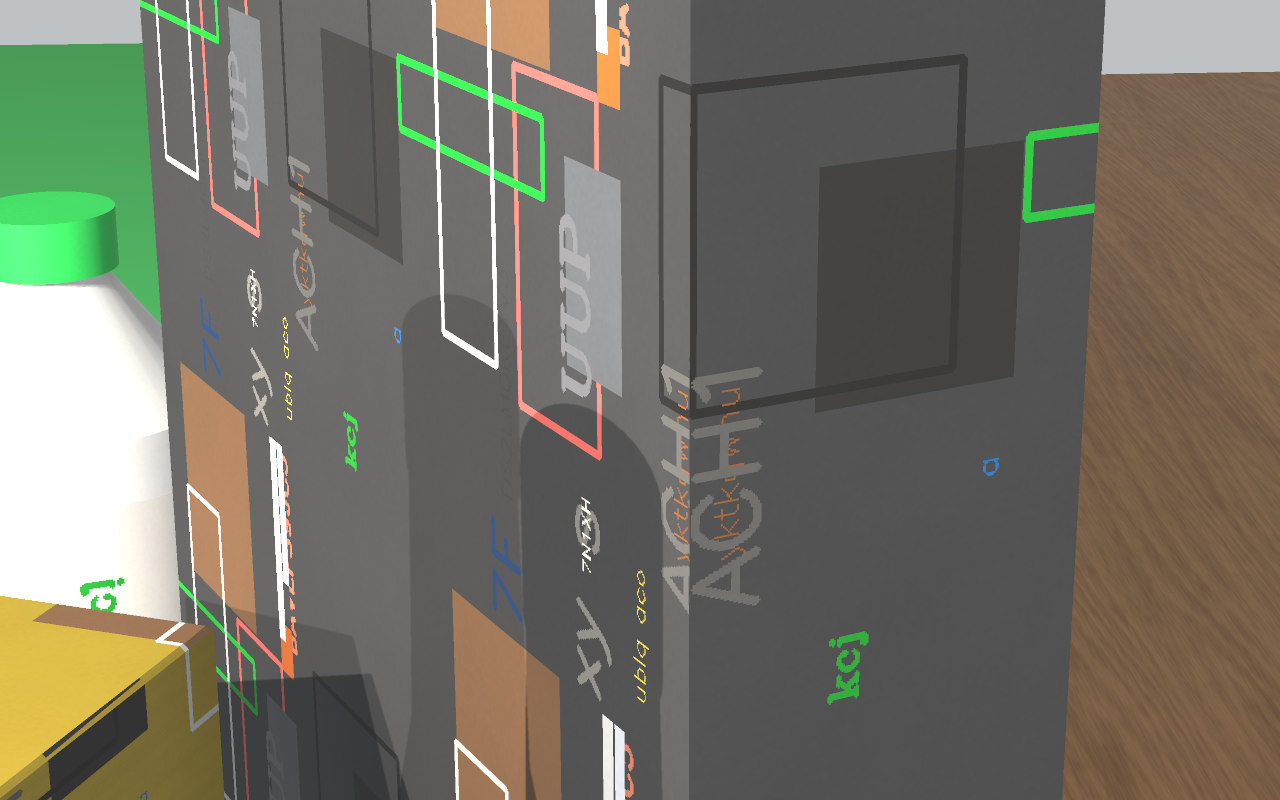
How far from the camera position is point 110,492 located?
1.765 feet

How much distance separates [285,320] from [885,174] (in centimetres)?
13.9

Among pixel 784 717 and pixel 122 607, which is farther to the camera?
pixel 122 607

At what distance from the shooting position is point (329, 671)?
15.69 inches

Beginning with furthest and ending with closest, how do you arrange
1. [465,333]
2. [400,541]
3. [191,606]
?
[191,606], [400,541], [465,333]

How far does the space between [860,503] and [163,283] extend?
192 mm

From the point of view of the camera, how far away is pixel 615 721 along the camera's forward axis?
306mm

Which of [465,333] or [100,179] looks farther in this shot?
[100,179]

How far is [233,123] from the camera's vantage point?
399 mm

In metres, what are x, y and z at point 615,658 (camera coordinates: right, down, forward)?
(-0.003, 0.031, 0.304)

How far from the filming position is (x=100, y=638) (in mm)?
351

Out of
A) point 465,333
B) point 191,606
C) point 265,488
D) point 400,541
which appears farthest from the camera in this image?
point 191,606

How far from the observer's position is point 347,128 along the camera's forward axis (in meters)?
0.355

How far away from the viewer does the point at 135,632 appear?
0.352m

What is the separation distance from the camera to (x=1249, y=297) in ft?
11.330

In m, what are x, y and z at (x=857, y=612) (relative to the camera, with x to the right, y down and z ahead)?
(0.025, 0.025, 0.296)

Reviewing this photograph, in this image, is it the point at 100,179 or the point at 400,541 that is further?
the point at 100,179

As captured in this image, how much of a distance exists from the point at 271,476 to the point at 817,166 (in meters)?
0.160

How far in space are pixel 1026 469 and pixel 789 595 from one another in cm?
3.4

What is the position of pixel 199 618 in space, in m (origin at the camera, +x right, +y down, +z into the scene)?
(-0.080, 0.040, 0.459)

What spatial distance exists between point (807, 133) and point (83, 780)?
130 mm

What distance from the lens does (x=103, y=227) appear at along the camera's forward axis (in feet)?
1.786

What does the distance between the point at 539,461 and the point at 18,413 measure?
0.249m
